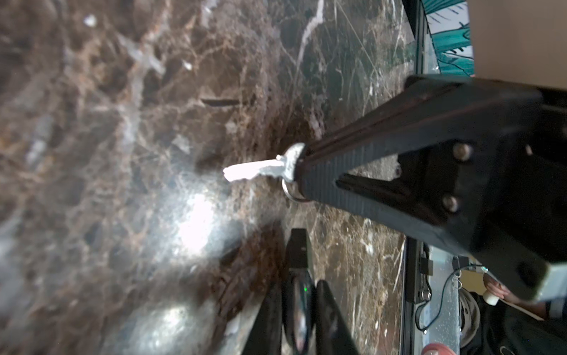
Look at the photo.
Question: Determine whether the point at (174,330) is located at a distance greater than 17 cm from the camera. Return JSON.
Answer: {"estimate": false}

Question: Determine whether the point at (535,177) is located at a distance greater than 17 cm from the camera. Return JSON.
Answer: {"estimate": false}

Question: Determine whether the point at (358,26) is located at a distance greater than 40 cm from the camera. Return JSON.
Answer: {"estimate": false}

